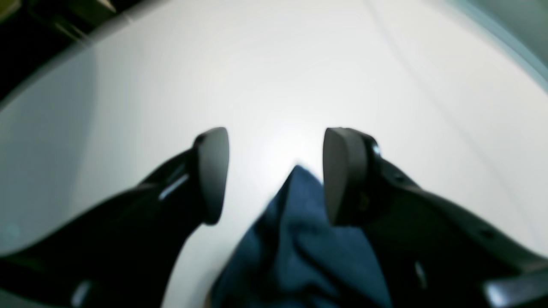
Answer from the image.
Tell me which of the spot at pixel (462, 44) and the spot at pixel (238, 49) is more distant from the lens.
=> The spot at pixel (462, 44)
How do the spot at pixel (388, 156) and the spot at pixel (88, 111) compare, which is closer to the camera?
=> The spot at pixel (88, 111)
What's the distance to the spot at pixel (512, 112) from the camera position? Round it. Don't use digits.
=> Thirty-eight centimetres
How far is the spot at pixel (229, 53) from where the picture was taken? Round it. Don't use digits.
=> Thirty-one centimetres
Compute the depth of the spot at pixel (482, 188) in camera coordinates. Round it. Don't use digits.
=> Twenty-nine centimetres
what is distance between the spot at pixel (388, 156) and the spot at pixel (512, 112)
Round it. Don't use digits.
=> Twenty-eight centimetres
